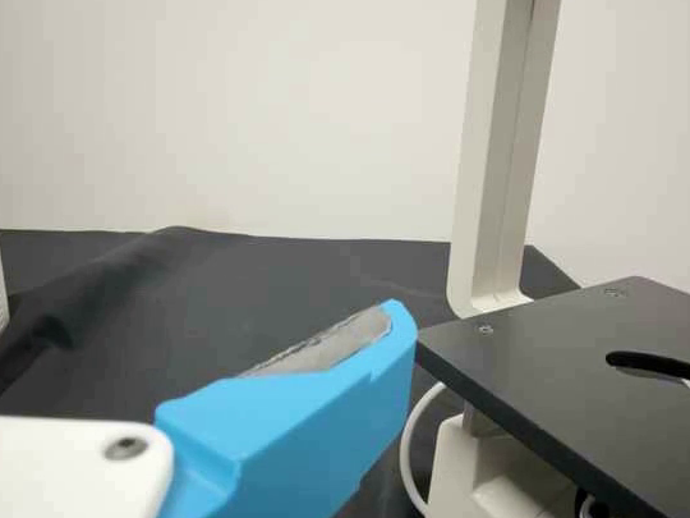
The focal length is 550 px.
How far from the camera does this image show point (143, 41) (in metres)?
0.942

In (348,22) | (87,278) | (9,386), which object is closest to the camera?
(9,386)

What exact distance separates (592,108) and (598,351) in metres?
0.774

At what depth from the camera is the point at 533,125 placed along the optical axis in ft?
1.036

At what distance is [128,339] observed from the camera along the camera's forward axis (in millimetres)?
645

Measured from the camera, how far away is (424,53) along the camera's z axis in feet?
3.053

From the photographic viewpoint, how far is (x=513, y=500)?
0.972ft

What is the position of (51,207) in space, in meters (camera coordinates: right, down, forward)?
(-0.562, -0.098, 1.058)

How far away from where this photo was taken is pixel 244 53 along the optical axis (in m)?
0.942

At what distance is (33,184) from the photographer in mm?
1043

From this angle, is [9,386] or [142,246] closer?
[9,386]

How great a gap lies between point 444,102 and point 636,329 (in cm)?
73.6

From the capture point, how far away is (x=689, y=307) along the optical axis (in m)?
0.316

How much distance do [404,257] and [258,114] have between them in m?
0.361

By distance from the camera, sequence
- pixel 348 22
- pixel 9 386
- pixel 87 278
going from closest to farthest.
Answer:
pixel 9 386 < pixel 87 278 < pixel 348 22

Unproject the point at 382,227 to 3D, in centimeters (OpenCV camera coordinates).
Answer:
(7.1, -6.0, 104.3)

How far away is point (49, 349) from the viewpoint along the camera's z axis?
1.911ft

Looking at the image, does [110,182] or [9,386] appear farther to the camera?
[110,182]

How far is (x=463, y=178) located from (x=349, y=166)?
27.27 inches

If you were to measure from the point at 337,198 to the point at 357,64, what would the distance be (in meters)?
0.238

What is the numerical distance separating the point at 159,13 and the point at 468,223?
0.811 m

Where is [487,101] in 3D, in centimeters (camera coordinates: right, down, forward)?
(7.7, -8.5, 30.1)
